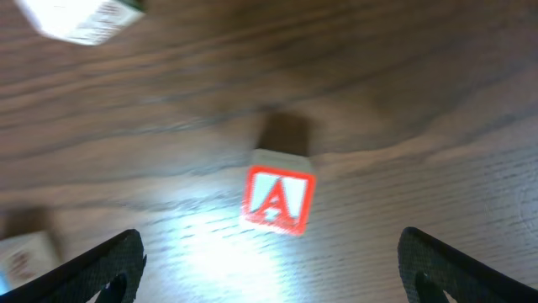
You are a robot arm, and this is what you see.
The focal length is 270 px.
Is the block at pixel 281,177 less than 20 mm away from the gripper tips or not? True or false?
false

